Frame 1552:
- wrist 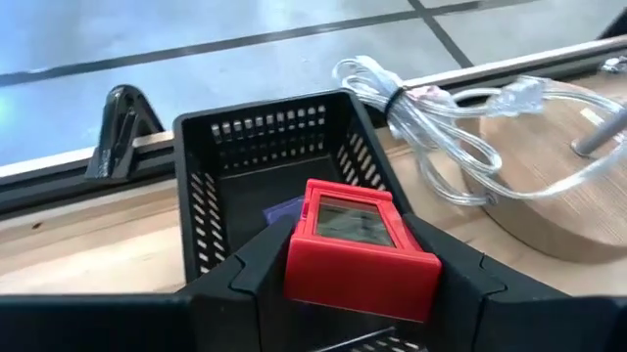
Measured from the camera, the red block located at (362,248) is 7.0 cm away.
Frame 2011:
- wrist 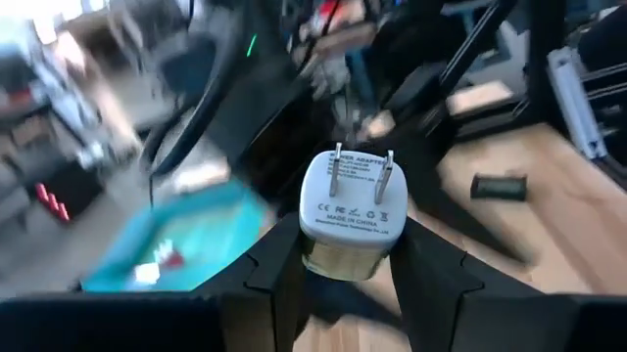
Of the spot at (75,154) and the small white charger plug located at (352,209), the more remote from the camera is the spot at (75,154).
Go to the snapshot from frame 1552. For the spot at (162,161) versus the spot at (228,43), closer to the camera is the spot at (162,161).
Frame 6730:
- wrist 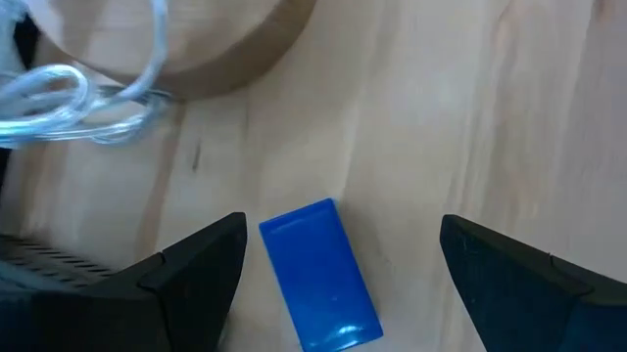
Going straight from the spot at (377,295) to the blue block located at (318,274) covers 3.3 cm.
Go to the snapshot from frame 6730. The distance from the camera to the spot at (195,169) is 15.8 cm.
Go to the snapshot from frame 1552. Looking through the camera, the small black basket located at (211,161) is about 20.7 cm away.
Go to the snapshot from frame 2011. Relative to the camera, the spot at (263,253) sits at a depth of 7.5 cm.
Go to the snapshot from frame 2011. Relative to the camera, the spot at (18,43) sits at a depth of 273.5 cm.
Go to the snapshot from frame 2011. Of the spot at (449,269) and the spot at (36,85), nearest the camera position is the spot at (449,269).
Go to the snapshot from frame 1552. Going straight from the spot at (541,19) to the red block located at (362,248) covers 240.1 cm.
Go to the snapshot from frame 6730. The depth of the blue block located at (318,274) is 13.1 cm.
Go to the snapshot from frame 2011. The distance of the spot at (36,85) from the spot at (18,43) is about 37.3 cm.
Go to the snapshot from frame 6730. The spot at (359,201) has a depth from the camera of 14.8 cm.
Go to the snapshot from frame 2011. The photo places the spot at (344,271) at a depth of 9.8 cm.
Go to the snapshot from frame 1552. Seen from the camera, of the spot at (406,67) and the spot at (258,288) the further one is the spot at (406,67).
